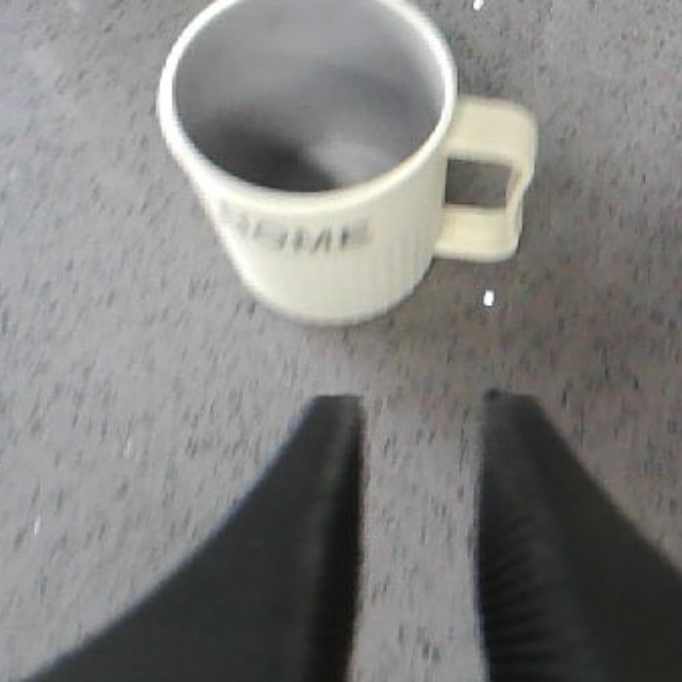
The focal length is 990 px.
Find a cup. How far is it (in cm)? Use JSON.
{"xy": [314, 118], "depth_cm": 35.4}
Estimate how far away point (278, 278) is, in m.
0.319
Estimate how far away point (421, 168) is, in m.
0.278
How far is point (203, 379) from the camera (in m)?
0.344
